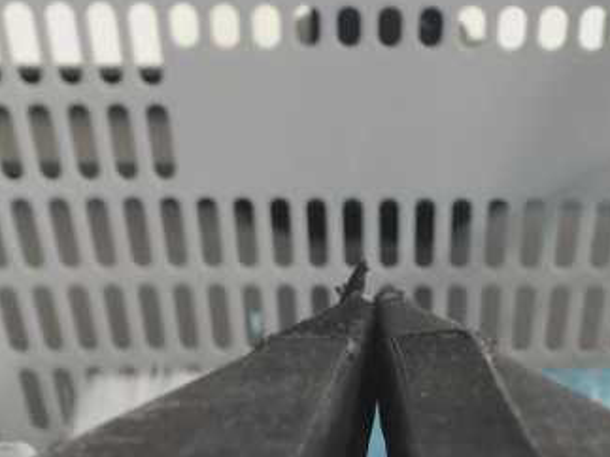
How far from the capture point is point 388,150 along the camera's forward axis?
0.48 m

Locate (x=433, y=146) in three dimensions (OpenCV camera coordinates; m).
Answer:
(0.051, -0.033, 0.475)

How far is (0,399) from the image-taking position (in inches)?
21.74

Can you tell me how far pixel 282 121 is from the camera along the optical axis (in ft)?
1.54

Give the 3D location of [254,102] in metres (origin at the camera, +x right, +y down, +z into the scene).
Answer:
(-0.019, -0.048, 0.464)

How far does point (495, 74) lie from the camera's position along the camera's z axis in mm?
457

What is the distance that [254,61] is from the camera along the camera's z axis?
1.488ft

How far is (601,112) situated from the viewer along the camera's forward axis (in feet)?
1.53

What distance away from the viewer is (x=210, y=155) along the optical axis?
0.48 metres

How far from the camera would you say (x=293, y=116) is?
0.47 m

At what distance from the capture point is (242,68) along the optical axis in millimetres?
456
